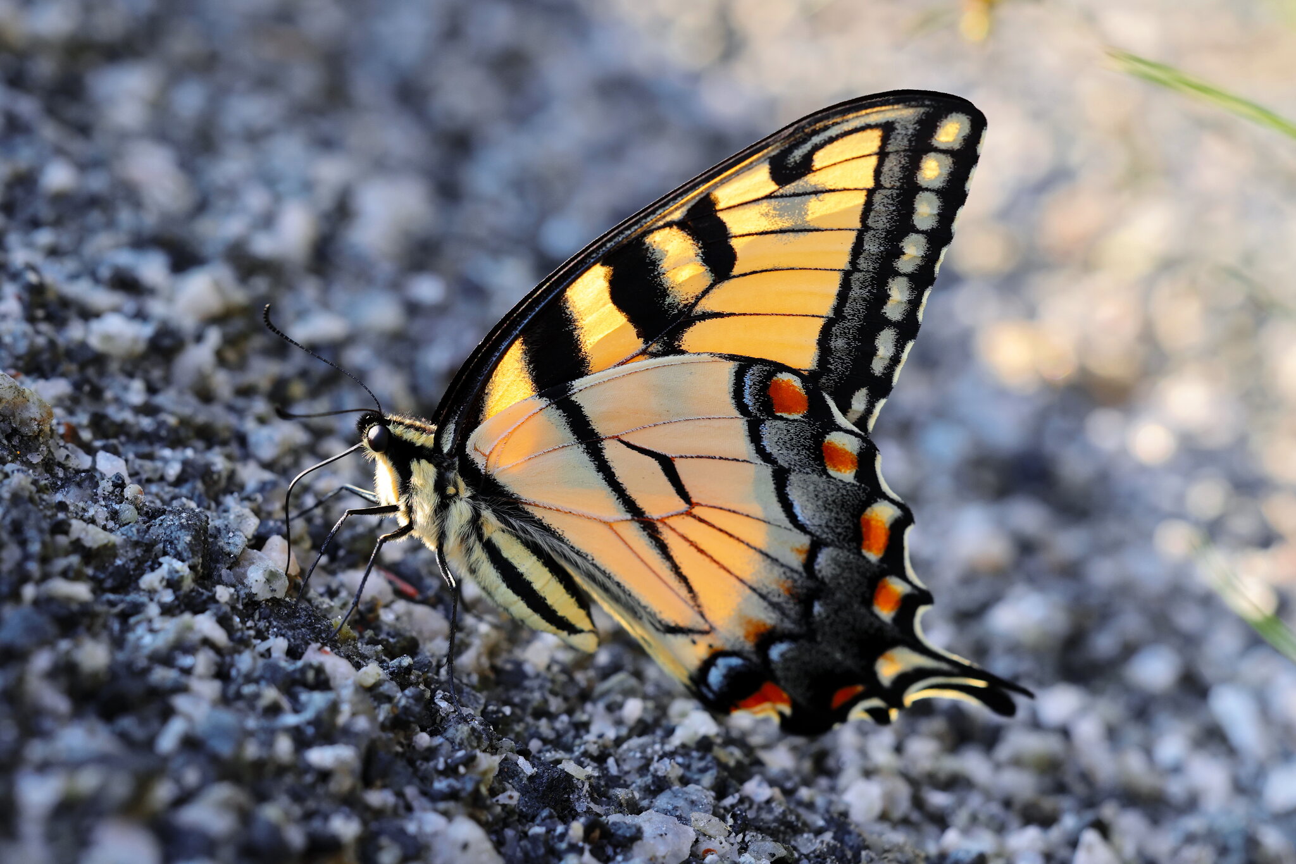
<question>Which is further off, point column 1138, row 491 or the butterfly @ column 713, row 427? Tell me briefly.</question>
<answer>Point column 1138, row 491 is further away.</answer>
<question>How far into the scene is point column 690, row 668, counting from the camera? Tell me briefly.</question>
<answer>The depth is 12.2 centimeters.</answer>
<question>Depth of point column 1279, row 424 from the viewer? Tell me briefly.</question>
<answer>It's roughly 17.0 centimeters from the lens.</answer>
